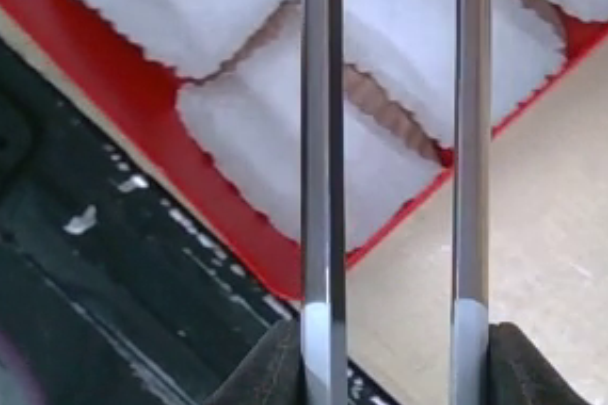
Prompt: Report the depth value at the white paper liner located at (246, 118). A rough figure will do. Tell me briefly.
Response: Looks like 34 centimeters.

